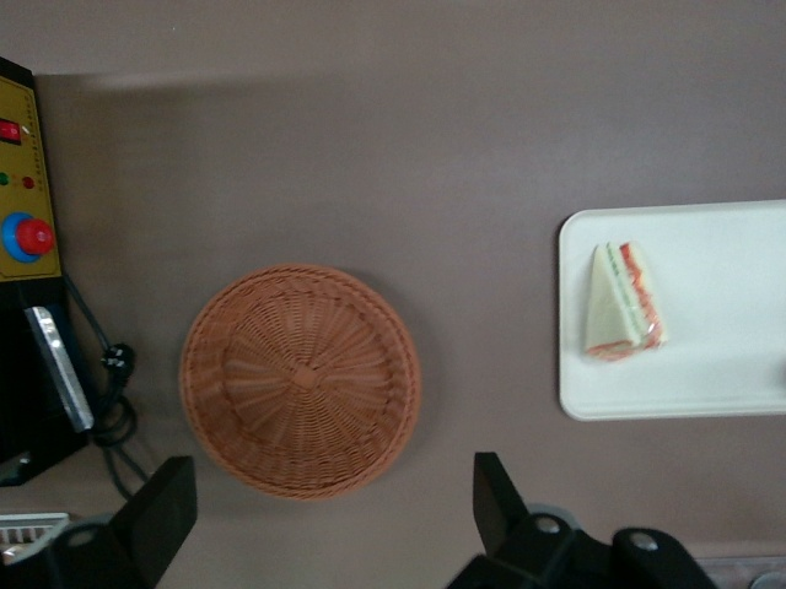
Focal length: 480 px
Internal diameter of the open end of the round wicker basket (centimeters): 27.6
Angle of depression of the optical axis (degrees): 83
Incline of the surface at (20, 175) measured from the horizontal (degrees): 88
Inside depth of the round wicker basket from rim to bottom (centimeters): 4.4
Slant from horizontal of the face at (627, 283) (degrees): 6
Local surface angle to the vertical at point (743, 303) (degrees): 90
